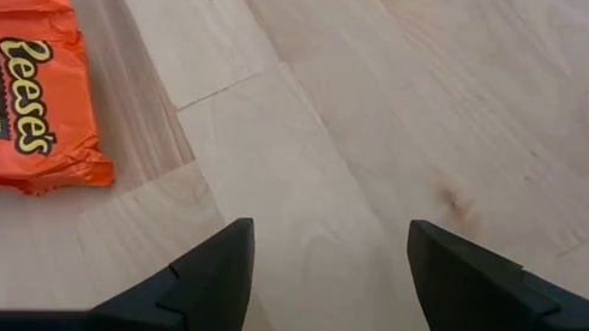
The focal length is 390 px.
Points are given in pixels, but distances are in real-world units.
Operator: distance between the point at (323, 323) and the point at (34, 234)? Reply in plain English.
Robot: It's about 10 cm.
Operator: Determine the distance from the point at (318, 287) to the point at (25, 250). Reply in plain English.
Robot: Estimated: 10 cm.
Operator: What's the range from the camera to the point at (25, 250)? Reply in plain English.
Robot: Maybe 13 cm.
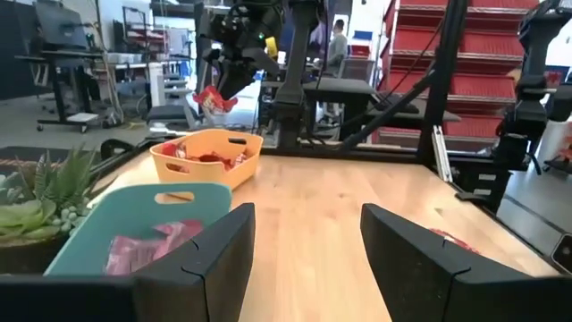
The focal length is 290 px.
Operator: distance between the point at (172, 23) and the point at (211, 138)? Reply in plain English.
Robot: It's about 434 cm.
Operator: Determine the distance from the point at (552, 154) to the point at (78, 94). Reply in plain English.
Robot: Estimated: 608 cm.
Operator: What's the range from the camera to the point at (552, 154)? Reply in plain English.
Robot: Maybe 345 cm.
